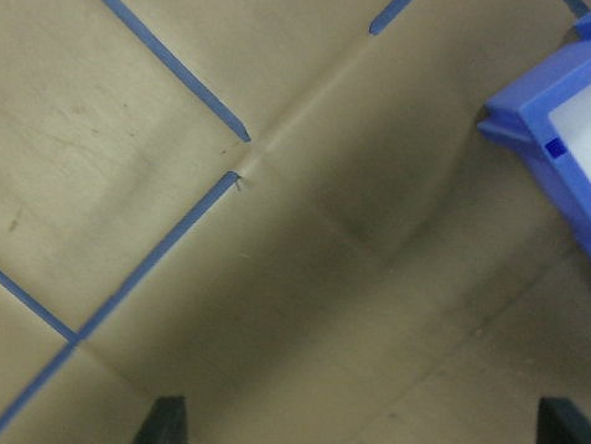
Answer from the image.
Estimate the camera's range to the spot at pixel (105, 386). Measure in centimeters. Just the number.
51.8
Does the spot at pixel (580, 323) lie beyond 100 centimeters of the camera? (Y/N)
N
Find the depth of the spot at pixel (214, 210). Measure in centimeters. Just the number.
47.3
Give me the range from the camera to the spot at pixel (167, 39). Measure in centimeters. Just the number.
44.4
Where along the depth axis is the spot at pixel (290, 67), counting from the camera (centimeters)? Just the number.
44.3
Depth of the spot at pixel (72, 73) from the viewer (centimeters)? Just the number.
45.5
